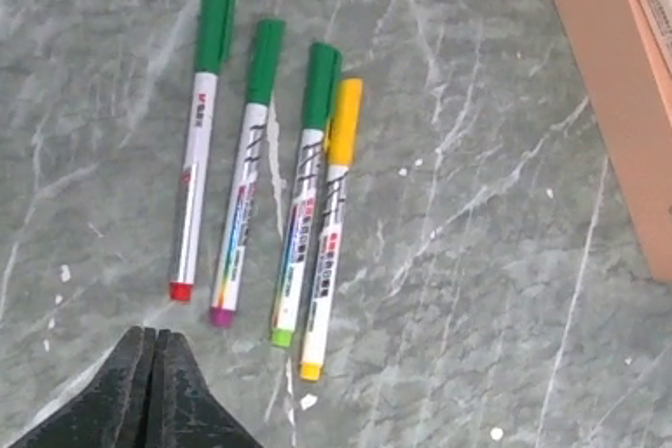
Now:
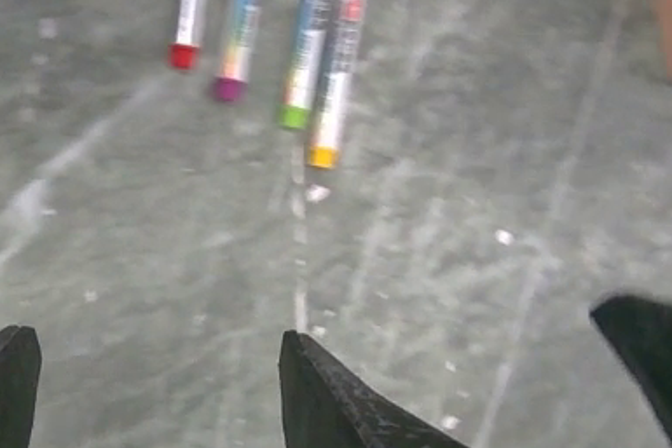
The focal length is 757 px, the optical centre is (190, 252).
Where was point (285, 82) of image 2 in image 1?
[273, 307]
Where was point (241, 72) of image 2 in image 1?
[232, 301]
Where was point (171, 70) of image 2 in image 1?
[172, 301]
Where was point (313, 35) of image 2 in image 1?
[296, 267]
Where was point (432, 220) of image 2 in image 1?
[421, 421]
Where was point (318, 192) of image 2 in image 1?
[308, 400]
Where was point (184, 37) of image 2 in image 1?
[182, 275]
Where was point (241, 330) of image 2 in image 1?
out of view
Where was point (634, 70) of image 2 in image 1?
[615, 272]
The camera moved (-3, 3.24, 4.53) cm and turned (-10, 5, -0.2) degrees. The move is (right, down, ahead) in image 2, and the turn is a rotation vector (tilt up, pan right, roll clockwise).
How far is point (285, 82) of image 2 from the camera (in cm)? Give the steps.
Match in image 1: (273, 307)
Lens distortion: small
Without the rotation = (273, 307) rotated by (10, -5, 0.2) degrees = (207, 175)
Disparity in y = 175 - 82 = 93 px
Pixels from centre = 175 - 252 = -77 px
Depth = (focal length · move down - pixels from centre · move ahead) / disparity = (757 · 3.24 - (-77) · 4.53) / 93 = (2452.68 - (-348.81)) / 93 = 2801.49 / 93 = 30.1 cm
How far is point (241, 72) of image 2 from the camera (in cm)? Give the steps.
Match in image 1: (232, 301)
Lens distortion: small
Without the rotation = (232, 301) rotated by (10, -5, 0.2) degrees = (166, 168)
Disparity in y = 168 - 72 = 96 px
Pixels from centre = 168 - 252 = -84 px
Depth = (focal length · move down - pixels from centre · move ahead) / disparity = (757 · 3.24 - (-84) · 4.53) / 96 = (2452.68 - (-380.52)) / 96 = 2833.2 / 96 = 29.5 cm
